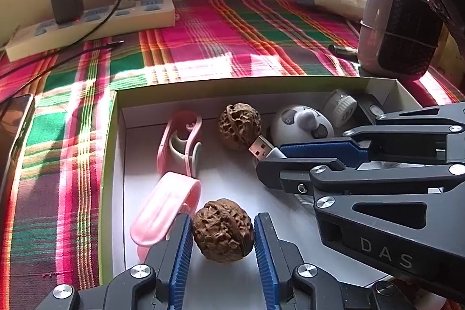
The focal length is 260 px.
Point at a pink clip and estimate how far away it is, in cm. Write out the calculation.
Position in the image: (179, 154)
Edge pixels: (161, 141), (200, 146)
Apparent span = √((200 − 161)² + (146 − 141)²) = 39 px
Physical span ≈ 2.4 cm
Distance from the camera = focal length × physical span / apparent span = 260 × 2.4 / 39 = 16.0 cm
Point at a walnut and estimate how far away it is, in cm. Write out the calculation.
Position in the image: (223, 230)
Edge pixels: (215, 200), (230, 261)
Apparent span = √((230 − 215)² + (261 − 200)²) = 63 px
Physical span ≈ 2.8 cm
Distance from the camera = focal length × physical span / apparent span = 260 × 2.8 / 63 = 11.6 cm
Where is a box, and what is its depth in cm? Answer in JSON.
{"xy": [223, 296], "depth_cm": 11.2}
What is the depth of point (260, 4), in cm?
41.9
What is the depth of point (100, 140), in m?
0.175
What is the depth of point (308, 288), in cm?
7.0
